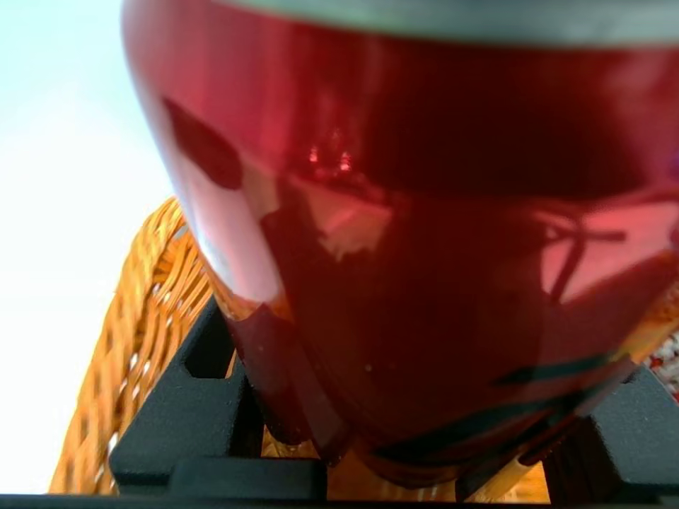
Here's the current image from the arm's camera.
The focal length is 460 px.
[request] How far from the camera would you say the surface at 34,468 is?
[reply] around 9.1 inches
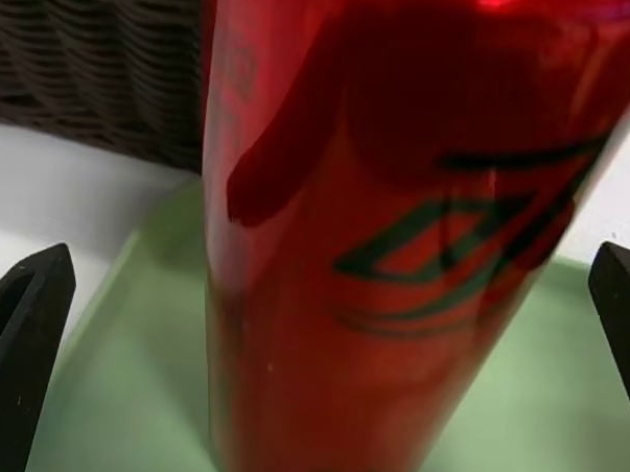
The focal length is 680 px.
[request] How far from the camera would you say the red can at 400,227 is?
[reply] around 3.2 inches
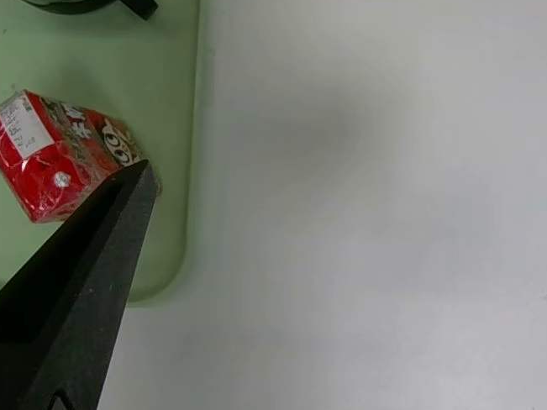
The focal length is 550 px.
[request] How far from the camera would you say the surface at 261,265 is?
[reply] around 11.6 inches
